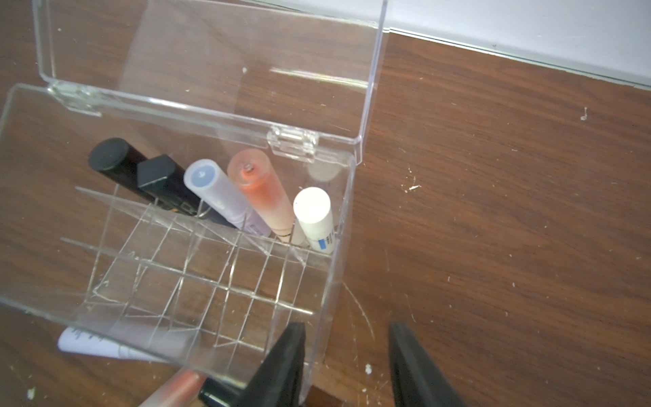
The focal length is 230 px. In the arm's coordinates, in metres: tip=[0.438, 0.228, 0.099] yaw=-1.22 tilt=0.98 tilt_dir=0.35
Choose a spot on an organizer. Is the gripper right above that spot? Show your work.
Organizer: pixel (118, 246)
Spot straight below the gripper: (336, 336)
Error right in the image ≈ -0.182 m
Error up in the image ≈ 0.059 m
Image right, in the arm's axes = (cos(yaw), sin(yaw)) = (cos(-1.22), sin(-1.22)) = (0.344, -0.939)
Image up, in the arm's axes = (-sin(yaw), cos(yaw)) = (0.939, 0.344)
Move = error right · image right + error up · image up = -0.182 · (0.344, -0.939) + 0.059 · (0.939, 0.344) = (-0.007, 0.191) m
Target = tip + move = (0.438, 0.228) + (-0.007, 0.191) = (0.431, 0.419) m
Length of the move = √((-0.007)² + 0.191²) = 0.191 m
Lined up (within 0.02 m)? 0.191 ≥ 0.02, so no
